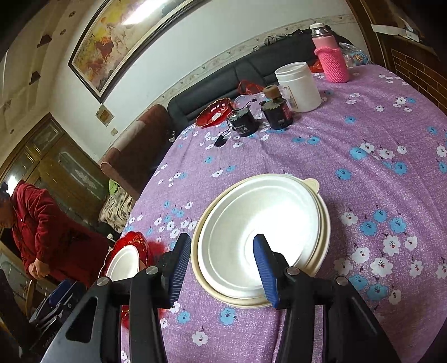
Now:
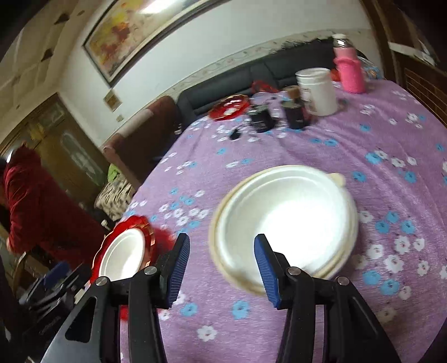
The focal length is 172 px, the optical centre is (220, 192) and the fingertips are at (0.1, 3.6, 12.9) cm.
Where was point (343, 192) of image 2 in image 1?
[316, 199]
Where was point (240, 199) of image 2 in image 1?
[219, 211]
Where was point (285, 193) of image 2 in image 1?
[262, 202]
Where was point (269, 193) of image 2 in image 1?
[247, 204]
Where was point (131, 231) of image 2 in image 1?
[129, 247]
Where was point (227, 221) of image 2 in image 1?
[207, 235]
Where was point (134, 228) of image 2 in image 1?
[131, 244]
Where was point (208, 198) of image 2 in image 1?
[197, 209]
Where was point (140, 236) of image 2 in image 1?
[136, 253]
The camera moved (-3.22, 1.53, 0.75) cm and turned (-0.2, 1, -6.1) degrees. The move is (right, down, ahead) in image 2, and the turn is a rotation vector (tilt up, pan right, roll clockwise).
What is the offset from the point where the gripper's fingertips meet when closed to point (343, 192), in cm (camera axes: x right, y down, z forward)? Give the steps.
Same point in image 1: (316, 199)
Lens distortion: too large to triangulate
Depth ≈ 13.2 cm
Right of the camera ≈ 11.6 cm
Down from the camera ≈ 0.0 cm
From the fingertips = (right, down, depth) - fingertips = (11.6, 0.0, 13.2) - (0.1, 3.6, 12.9) = (11.5, -3.6, 0.3) cm
Between the fingers? no
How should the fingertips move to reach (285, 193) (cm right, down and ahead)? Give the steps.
Same point in image 1: (262, 202)
Lens distortion: too large to triangulate
Depth ≈ 19.2 cm
Right of the camera ≈ 7.6 cm
Down from the camera ≈ 0.1 cm
From the fingertips = (right, down, depth) - fingertips = (7.6, 0.1, 19.2) - (0.1, 3.6, 12.9) = (7.5, -3.5, 6.3) cm
Between the fingers? no
